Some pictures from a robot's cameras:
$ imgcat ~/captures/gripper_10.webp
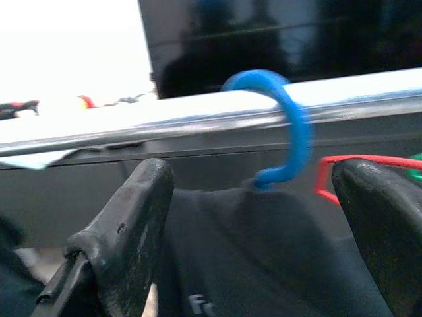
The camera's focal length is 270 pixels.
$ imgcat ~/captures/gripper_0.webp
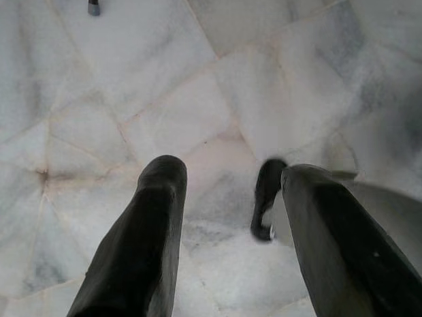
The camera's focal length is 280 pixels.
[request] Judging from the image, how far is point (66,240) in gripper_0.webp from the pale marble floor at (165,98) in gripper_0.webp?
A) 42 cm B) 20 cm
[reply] A
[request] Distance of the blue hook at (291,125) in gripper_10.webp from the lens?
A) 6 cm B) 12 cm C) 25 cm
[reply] B
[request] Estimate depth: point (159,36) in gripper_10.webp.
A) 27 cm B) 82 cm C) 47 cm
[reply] B
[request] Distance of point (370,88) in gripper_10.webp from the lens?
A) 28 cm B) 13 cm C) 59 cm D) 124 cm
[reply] B
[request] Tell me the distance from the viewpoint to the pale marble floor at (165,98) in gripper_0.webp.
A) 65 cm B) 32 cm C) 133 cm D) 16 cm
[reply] A
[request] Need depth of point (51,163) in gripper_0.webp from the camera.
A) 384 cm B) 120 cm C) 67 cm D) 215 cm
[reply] C
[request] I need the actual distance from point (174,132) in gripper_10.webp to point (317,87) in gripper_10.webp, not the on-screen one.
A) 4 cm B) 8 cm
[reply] B
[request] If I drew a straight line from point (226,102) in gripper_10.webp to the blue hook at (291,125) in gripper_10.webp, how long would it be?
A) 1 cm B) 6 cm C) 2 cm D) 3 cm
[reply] D
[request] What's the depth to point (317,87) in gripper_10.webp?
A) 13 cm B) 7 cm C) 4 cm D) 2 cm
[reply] A
